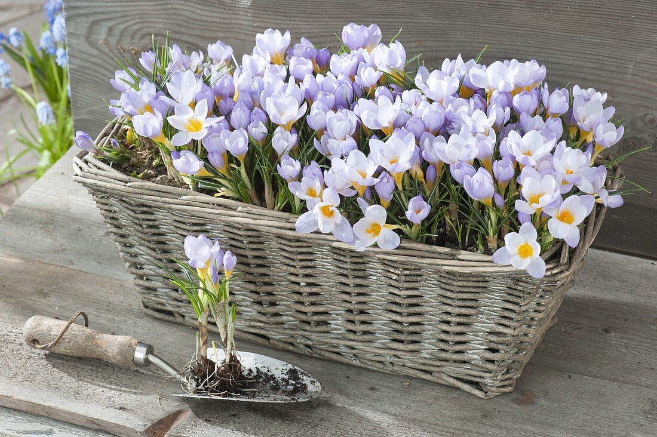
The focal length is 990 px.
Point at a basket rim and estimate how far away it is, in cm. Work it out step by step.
Position in the image: (289, 219)
Edges: (77, 171), (577, 262)
Apparent span = √((577 − 77)² + (262 − 171)²) = 508 px
Actual span ≈ 41.9 cm
Depth = focal length × actual span ÷ apparent span = 990 × 41.9 ÷ 508 = 81.7 cm
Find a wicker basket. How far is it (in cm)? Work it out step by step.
Position in the image: (341, 285)
Edges: (77, 178), (543, 332)
Apparent span = √((543 − 77)² + (332 − 178)²) = 491 px
Actual span ≈ 42.1 cm
Depth = focal length × actual span ÷ apparent span = 990 × 42.1 ÷ 491 = 84.9 cm
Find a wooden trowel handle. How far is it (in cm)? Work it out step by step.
Position in the image: (79, 340)
Edges: (23, 327), (133, 353)
Apparent span = √((133 − 23)² + (353 − 327)²) = 113 px
Actual span ≈ 10.2 cm
Depth = focal length × actual span ÷ apparent span = 990 × 10.2 ÷ 113 = 89.4 cm
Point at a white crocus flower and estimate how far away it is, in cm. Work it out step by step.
Position in the image: (326, 218)
Edges: (303, 213), (350, 227)
Apparent span = √((350 − 303)² + (227 − 213)²) = 49 px
Actual span ≈ 3.9 cm
Depth = focal length × actual span ÷ apparent span = 990 × 3.9 ÷ 49 = 78.8 cm
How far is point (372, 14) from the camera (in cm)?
105.0
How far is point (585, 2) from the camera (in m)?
0.966
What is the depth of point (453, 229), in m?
0.832
